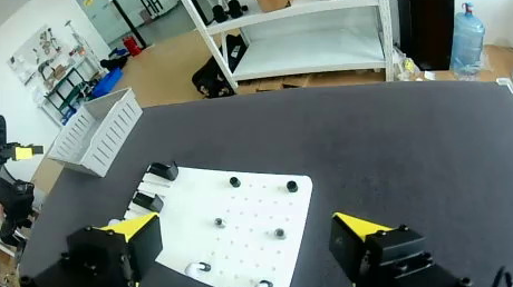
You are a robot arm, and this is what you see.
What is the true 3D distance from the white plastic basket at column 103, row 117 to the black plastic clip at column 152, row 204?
0.550 m
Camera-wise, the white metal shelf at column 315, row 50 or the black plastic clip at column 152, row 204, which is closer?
the black plastic clip
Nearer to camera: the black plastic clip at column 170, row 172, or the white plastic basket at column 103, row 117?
the black plastic clip
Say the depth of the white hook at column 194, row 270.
0.226 m
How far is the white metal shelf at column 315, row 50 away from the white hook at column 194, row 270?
1.577 m
